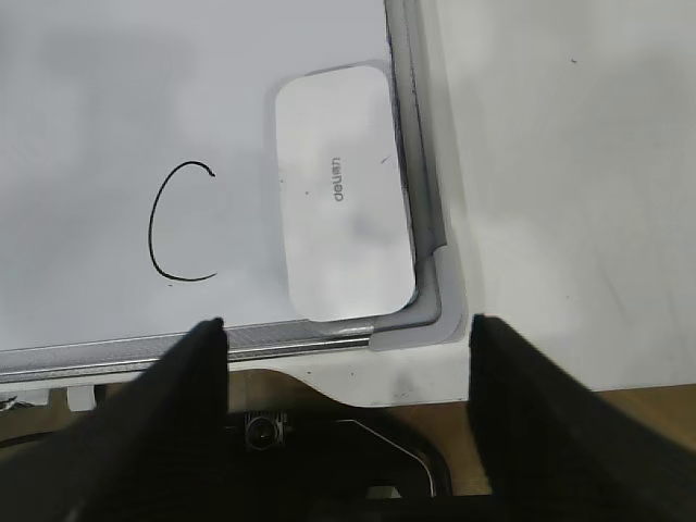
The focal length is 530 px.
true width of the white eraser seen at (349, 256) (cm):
6
